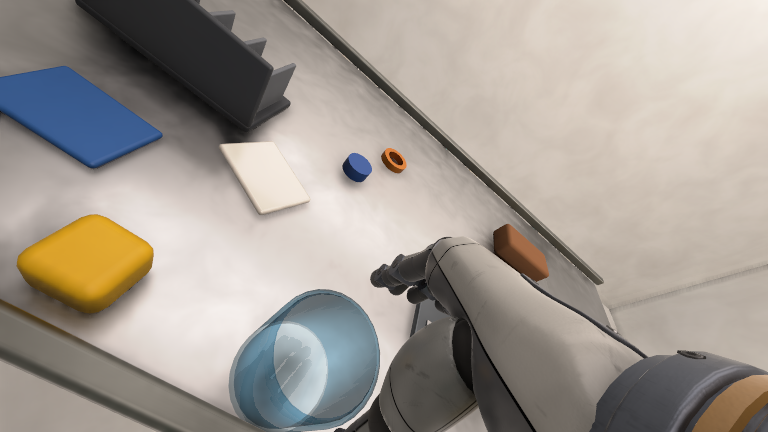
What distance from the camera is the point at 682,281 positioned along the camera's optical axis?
116.31 inches

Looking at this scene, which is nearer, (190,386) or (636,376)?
(636,376)

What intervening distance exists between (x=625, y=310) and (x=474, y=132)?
9.466ft

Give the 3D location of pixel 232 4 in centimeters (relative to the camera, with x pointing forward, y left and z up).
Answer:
(50.0, 27.3, 38.1)

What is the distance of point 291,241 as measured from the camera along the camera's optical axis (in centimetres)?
31.6

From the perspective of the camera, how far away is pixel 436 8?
2.090 m

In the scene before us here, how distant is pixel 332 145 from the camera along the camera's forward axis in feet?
1.495

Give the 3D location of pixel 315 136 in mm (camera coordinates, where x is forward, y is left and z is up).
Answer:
(442, 109, 127)

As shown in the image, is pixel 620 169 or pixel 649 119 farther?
pixel 620 169

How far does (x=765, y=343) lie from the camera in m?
2.330

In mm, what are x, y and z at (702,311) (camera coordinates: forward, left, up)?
(2764, -3174, -952)

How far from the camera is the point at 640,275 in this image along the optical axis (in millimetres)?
3045

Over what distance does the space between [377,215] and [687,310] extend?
408.8 centimetres

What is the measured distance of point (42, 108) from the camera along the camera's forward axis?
232mm

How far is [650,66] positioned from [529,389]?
2887 mm

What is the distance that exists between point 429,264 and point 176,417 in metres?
0.187

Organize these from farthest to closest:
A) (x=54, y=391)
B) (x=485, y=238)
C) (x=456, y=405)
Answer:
(x=54, y=391)
(x=485, y=238)
(x=456, y=405)

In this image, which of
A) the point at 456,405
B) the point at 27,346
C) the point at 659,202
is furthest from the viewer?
the point at 659,202

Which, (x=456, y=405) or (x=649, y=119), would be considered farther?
(x=649, y=119)

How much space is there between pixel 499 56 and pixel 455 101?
457mm

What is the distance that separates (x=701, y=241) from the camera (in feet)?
8.663

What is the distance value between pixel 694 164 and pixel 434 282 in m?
3.342

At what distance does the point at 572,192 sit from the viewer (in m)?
2.678
